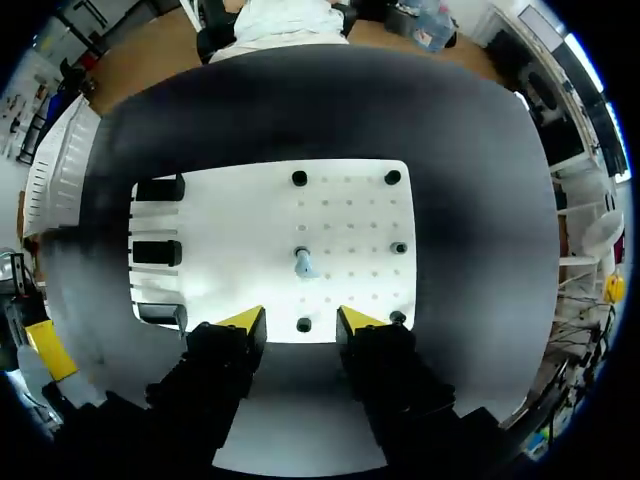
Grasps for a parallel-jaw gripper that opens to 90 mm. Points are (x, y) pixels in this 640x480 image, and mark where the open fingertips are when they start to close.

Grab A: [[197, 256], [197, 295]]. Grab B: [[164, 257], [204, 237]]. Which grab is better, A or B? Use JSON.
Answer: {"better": "B", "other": "finger_hits_object"}

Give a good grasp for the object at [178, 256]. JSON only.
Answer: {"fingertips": [[186, 273], [187, 233]]}

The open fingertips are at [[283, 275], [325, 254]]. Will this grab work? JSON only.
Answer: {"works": true}

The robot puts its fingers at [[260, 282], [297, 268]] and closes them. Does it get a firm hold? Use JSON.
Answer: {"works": false, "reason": "finger_hits_object"}

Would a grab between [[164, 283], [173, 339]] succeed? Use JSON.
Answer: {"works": true}

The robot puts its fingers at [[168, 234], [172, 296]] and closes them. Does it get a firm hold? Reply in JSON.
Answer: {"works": false, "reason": "misses"}

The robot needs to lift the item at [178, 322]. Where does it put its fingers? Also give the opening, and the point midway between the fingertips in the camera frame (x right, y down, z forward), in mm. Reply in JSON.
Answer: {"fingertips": [[167, 291], [170, 332]], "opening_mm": 44, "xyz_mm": [-138, 78, 165]}

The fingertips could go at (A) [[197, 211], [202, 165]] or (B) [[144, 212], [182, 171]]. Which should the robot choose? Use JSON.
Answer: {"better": "B", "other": "slips"}

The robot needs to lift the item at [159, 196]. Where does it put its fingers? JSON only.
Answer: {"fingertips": [[164, 213], [169, 171]]}

